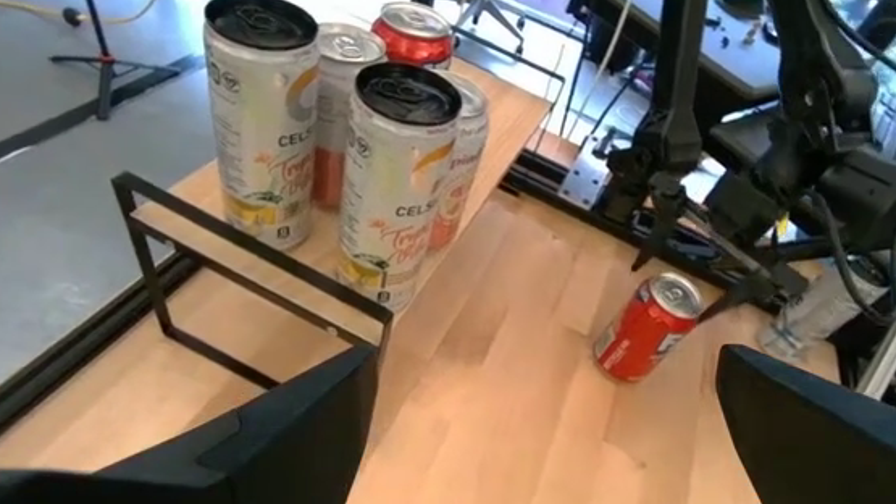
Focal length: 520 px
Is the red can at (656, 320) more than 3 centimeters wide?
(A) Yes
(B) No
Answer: A
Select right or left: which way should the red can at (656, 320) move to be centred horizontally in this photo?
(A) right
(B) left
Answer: B
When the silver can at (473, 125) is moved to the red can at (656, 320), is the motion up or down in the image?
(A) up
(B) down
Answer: B
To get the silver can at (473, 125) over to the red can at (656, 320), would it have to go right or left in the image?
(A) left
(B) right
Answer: B
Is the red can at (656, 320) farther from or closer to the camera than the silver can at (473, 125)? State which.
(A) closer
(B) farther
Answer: B
